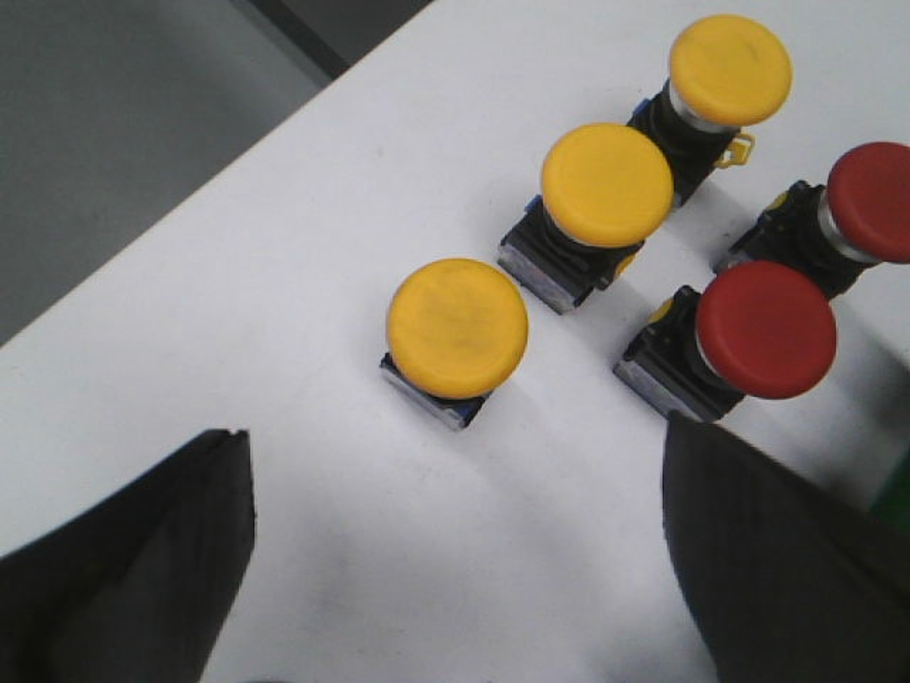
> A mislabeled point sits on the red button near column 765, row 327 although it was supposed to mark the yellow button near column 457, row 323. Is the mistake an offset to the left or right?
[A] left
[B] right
B
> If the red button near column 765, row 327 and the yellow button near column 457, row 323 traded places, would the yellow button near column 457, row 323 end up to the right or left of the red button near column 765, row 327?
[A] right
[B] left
A
